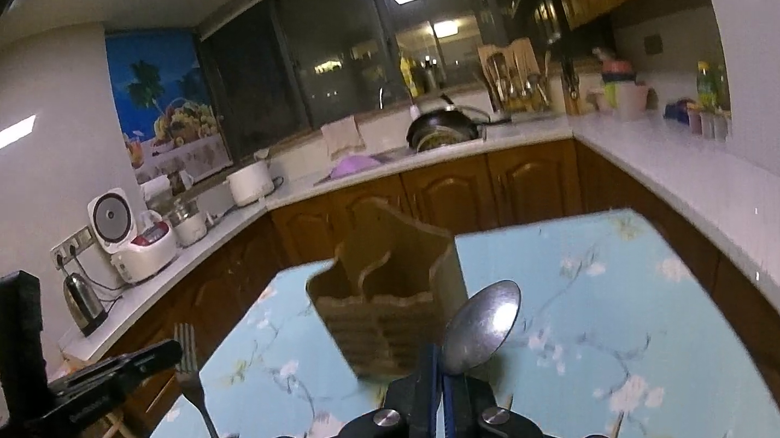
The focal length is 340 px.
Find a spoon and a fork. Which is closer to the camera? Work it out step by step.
Spoon: at (483, 321), depth ~ 10.9 cm
Fork: at (186, 370), depth ~ 19.1 cm
Comparison: 10.9 < 19.1
Closer: spoon
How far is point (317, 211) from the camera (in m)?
1.455
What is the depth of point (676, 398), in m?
0.227
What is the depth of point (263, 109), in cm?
191.3
